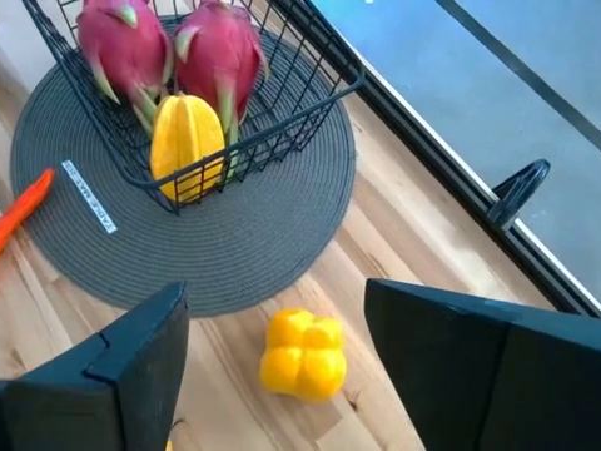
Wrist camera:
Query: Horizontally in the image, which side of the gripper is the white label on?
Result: left
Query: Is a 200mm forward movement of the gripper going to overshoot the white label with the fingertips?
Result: nope
